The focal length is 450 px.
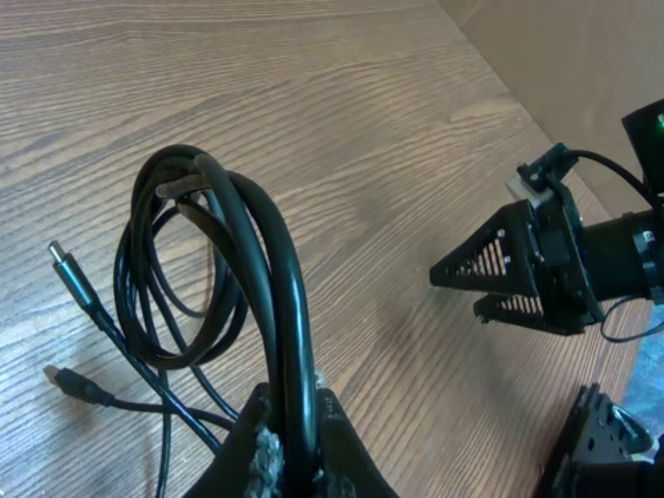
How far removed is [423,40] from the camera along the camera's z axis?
74.4 cm

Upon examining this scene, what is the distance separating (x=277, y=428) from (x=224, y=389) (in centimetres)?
25.4

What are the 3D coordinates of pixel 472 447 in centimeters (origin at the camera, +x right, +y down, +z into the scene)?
(12.7, 18.1, 41.7)

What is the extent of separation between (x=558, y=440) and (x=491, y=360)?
0.107m

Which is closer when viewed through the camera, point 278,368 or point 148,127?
point 278,368

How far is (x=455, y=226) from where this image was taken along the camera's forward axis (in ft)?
1.832

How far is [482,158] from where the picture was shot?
67.0cm

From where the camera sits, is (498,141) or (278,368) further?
(498,141)

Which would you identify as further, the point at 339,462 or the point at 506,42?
the point at 506,42

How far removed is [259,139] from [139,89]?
0.389 ft

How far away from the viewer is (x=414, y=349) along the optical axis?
432 mm

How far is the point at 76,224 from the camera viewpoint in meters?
0.309

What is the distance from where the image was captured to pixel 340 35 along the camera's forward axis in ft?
2.020

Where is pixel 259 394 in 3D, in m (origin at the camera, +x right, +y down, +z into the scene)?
(-0.014, 0.028, 0.086)

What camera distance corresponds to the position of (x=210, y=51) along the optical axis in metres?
0.463

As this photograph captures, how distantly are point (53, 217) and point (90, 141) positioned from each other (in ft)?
0.249

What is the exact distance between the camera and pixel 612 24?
0.718 m
